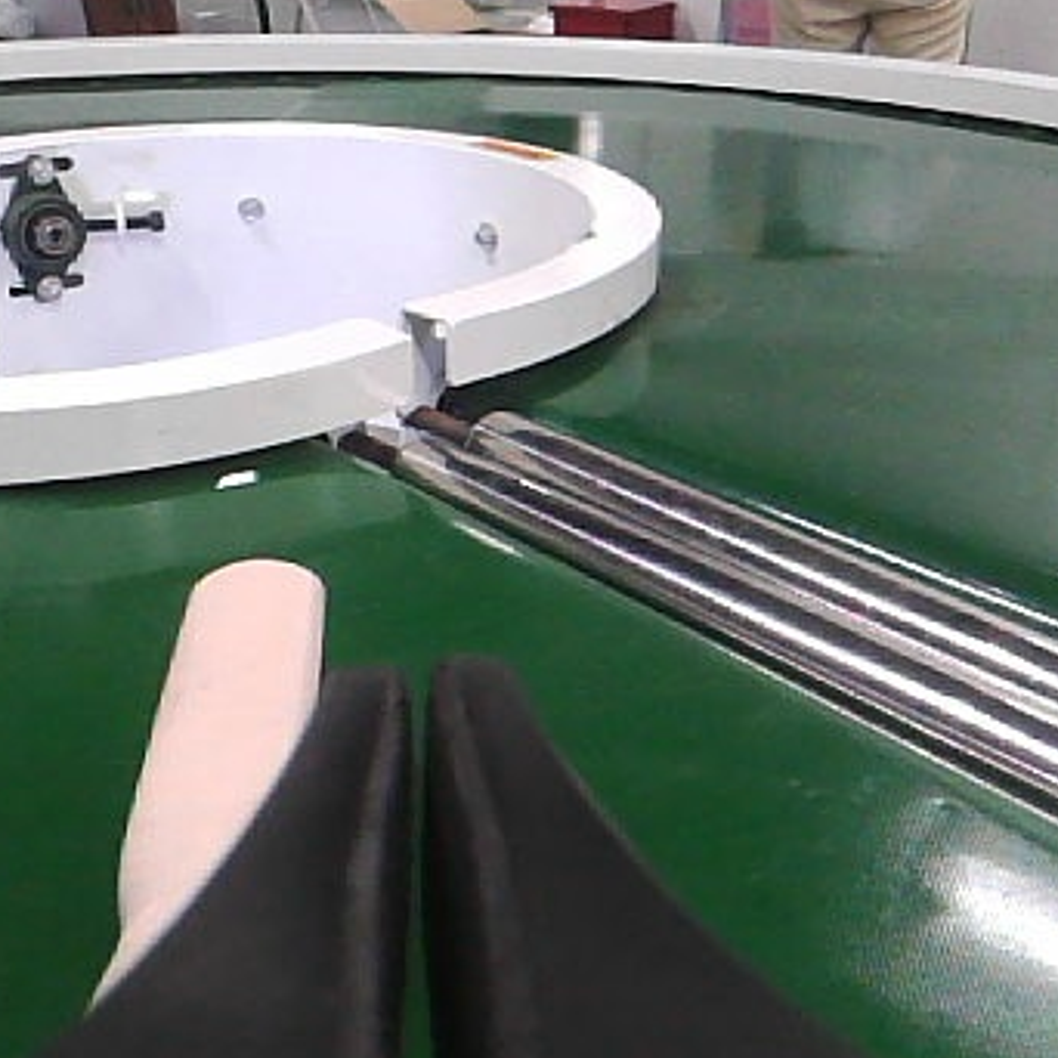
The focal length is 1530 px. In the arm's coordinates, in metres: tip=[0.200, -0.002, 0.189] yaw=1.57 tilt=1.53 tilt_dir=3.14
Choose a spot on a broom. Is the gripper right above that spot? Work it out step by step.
Broom: at (218, 753)
Going straight down, the gripper lands: below the picture
Error right in the picture ≈ -0.039 m
Error up in the picture ≈ 0.184 m
Picture right, in the arm's axes = (cos(yaw), sin(yaw)) = (cos(1.57), sin(1.57)) = (0.001, 1.000)
Picture up, in the arm's axes = (-sin(yaw), cos(yaw)) = (-1.000, 0.001)
Move = error right × picture right + error up × picture up = -0.039 × (0.001, 1.000) + 0.184 × (-1.000, 0.001) = (-0.184, -0.039) m
New position = tip + move = (0.200, -0.002) + (-0.184, -0.039) = (0.016, -0.041) m
Distance to move = √((-0.184)² + (-0.039)²) = 0.188 m
Lined up (within 0.02 m)? 0.188 ≥ 0.02, so no
